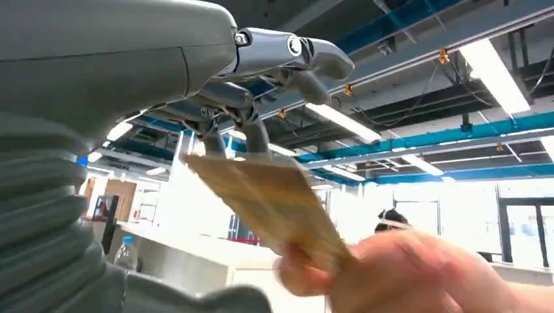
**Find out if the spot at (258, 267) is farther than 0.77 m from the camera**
Nope

